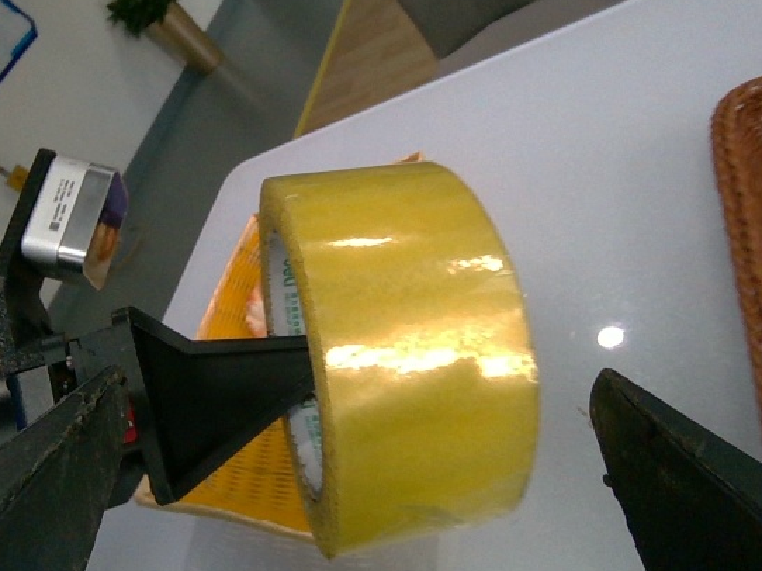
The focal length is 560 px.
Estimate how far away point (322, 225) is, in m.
0.115
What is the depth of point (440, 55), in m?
1.379
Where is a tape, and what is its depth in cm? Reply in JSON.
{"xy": [387, 262], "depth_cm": 11.0}
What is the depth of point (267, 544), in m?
0.516
